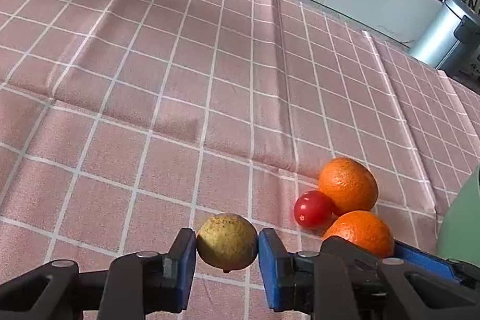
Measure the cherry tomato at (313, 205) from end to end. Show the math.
Actual span ~ 2.6 cm
Opposite edges: (313, 190), (313, 228)
Span in pixels = 228 - 190 = 38 px
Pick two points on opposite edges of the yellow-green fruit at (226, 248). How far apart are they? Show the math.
Actual span ~ 2.3 cm
Opposite edges: (226, 213), (226, 272)
Span in pixels = 272 - 213 = 59 px
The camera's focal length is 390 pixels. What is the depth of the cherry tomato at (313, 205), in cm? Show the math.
Depth = focal length * actual span / span in pixels = 390 * 2.6 / 38 = 26.7 cm
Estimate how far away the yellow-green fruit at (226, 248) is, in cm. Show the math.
Depth = focal length * actual span / span in pixels = 390 * 2.3 / 59 = 15.2 cm
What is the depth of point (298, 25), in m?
0.484
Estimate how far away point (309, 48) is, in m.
0.452
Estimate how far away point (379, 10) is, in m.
1.703
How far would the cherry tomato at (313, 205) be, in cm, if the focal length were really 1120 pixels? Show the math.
Depth = focal length * actual span / span in pixels = 1120 * 2.6 / 38 = 76.6 cm
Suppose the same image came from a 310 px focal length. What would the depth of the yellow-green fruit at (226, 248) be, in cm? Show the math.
Depth = focal length * actual span / span in pixels = 310 * 2.3 / 59 = 12.1 cm
